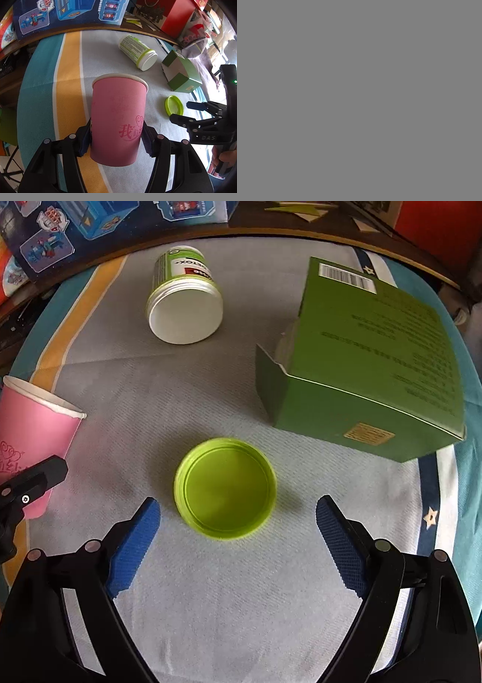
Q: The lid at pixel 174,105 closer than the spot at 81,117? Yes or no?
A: no
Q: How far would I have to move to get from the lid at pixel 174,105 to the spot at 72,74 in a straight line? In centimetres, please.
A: ~22.5 cm
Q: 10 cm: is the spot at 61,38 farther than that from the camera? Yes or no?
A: yes
